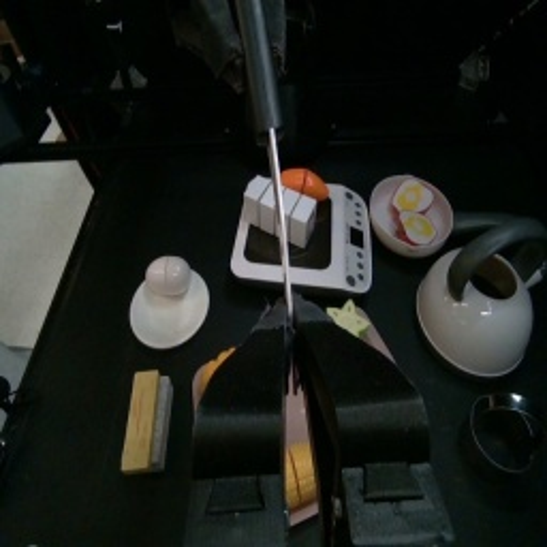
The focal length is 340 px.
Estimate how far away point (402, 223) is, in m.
0.534
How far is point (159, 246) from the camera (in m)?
0.525
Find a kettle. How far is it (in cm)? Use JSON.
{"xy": [473, 304], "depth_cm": 39.5}
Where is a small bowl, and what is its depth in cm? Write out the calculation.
Location: (383, 212)
Edge pixels: (370, 216), (451, 216)
Apparent size = 451 - 370 = 81 px
True size ~ 12.8 cm
Distance = focal length * true size / apparent size = 340 * 12.8 / 81 = 53.7 cm
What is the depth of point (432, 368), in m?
0.418
